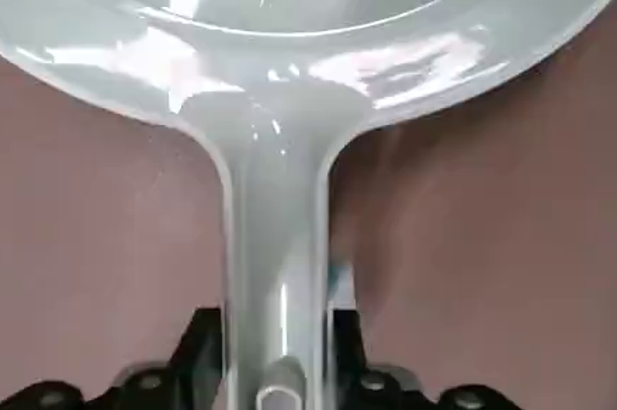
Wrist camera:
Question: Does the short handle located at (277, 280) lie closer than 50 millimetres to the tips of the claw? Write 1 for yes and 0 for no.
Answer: 1

